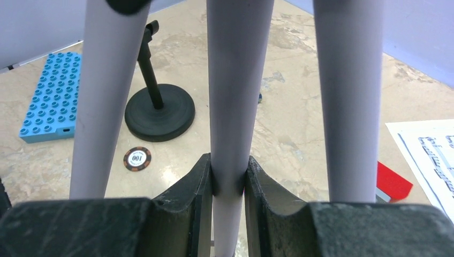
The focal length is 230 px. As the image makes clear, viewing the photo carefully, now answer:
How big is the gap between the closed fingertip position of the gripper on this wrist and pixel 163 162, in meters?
0.22

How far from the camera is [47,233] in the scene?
31 millimetres

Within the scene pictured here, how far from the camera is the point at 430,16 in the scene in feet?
1.49

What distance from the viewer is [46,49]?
0.50 m

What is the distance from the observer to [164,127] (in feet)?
1.19

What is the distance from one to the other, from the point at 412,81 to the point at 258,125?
0.34 meters

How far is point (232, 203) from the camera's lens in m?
0.13

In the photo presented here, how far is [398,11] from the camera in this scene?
0.48 m

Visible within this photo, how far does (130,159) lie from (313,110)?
0.32m

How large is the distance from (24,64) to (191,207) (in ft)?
1.86

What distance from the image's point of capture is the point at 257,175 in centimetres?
10.4

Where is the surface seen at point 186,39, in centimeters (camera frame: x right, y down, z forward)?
(-9.8, -20.5, 51.4)

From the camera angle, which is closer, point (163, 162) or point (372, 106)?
point (372, 106)

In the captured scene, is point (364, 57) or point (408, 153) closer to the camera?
point (364, 57)

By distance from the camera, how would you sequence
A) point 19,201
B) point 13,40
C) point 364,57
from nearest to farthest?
1. point 364,57
2. point 19,201
3. point 13,40

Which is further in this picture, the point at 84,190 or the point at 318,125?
the point at 318,125

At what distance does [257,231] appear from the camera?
3.36 inches

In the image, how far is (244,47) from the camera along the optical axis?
0.08 meters

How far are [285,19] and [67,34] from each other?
50.8 cm

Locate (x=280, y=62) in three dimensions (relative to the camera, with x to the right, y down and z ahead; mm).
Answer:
(103, -143, 482)

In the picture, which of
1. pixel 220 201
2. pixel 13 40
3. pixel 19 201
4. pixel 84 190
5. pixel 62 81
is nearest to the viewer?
pixel 84 190

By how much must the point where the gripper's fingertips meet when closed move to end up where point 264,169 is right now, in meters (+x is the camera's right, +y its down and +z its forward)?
(0.051, 0.029, 0.197)

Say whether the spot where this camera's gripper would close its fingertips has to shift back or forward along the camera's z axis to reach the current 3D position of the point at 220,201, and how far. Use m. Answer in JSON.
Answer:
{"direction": "back", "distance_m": 0.020}

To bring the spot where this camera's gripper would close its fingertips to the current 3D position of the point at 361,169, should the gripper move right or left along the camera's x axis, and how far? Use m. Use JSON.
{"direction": "right", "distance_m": 0.045}

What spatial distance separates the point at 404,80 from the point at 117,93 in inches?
22.14

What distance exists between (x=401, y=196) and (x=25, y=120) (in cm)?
54.5

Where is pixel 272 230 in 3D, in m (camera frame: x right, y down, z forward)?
(0.010, 0.024, 0.055)
